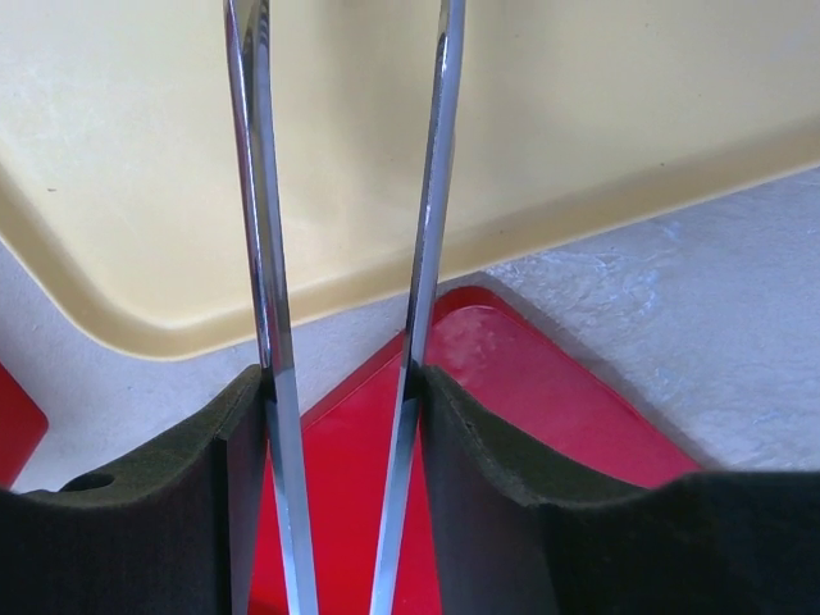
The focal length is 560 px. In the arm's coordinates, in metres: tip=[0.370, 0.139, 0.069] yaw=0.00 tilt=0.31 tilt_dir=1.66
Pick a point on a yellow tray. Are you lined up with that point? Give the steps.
Yellow tray: pixel (643, 103)
Where the gripper would land: (349, 279)
Offset right in the image ~ 0.084 m
Offset up in the image ~ 0.060 m
Image right, in the arm's axes = (cos(yaw), sin(yaw)) = (cos(0.00), sin(0.00)) = (1.000, 0.000)
Image up, in the arm's axes = (-sin(yaw), cos(yaw)) = (0.000, 1.000)
Move = offset right * image right + offset up * image up = 0.084 * (1.000, 0.000) + 0.060 * (0.000, 1.000) = (0.084, 0.060) m
Goal = tip + move = (0.370, 0.139) + (0.084, 0.060) = (0.454, 0.199) m
Length of the move = sqrt(0.084**2 + 0.060**2) = 0.103 m
Lined up (within 0.02 m)? 0.103 >= 0.02, so no
